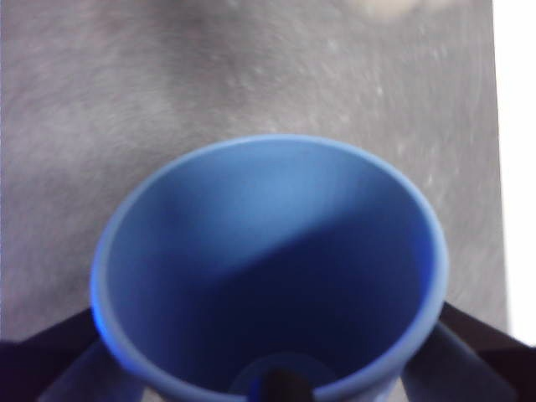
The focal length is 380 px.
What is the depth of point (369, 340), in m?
0.115
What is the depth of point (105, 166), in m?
0.199
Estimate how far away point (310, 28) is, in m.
0.304
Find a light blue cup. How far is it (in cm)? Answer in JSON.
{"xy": [266, 251], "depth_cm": 12.5}
